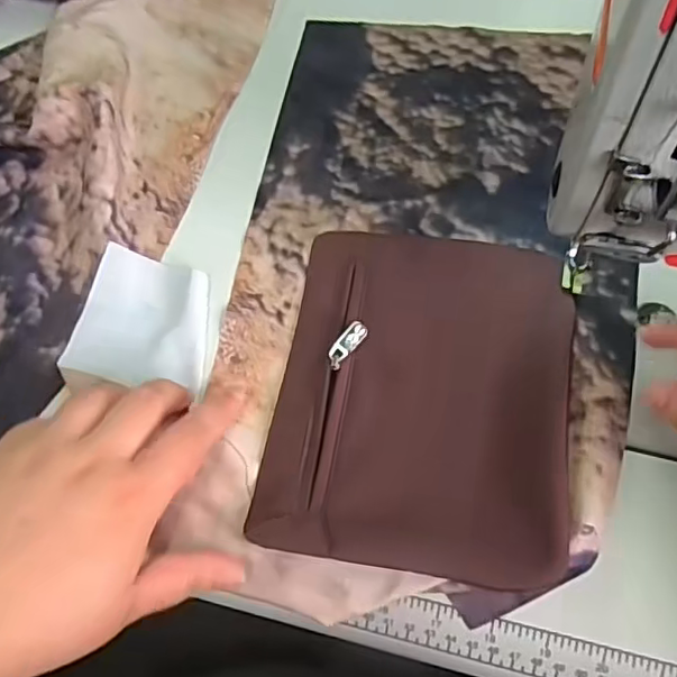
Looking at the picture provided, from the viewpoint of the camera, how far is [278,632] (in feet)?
1.346

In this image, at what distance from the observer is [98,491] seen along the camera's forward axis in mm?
270

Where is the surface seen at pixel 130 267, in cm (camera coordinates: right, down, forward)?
(-12.1, -4.2, 39.0)

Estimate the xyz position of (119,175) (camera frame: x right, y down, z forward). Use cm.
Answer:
(-13.8, -10.3, 41.9)

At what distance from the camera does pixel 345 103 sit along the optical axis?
44.1 centimetres

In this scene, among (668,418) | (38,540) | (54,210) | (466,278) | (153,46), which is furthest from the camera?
(153,46)

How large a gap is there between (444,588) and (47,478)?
0.178m

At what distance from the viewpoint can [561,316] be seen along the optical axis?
34.9 centimetres

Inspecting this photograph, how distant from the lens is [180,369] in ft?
1.203

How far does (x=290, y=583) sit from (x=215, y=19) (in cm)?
39.4

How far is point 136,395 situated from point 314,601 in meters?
0.125

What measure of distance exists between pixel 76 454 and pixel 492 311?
214mm

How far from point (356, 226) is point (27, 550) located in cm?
23.9

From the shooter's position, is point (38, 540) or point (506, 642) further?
point (506, 642)

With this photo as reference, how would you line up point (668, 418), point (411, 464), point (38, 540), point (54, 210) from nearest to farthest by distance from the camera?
1. point (38, 540)
2. point (668, 418)
3. point (411, 464)
4. point (54, 210)

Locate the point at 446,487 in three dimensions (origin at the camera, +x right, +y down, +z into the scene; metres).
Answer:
(0.053, 0.073, 0.324)

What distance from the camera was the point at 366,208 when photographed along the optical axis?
0.396 metres

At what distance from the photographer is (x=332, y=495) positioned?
0.323 metres

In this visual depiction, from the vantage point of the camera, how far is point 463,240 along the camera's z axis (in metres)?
0.383

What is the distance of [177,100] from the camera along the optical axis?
0.450 metres

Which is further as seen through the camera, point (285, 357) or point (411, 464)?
point (285, 357)

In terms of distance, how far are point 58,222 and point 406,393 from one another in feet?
0.787

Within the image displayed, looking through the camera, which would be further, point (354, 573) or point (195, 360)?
point (195, 360)
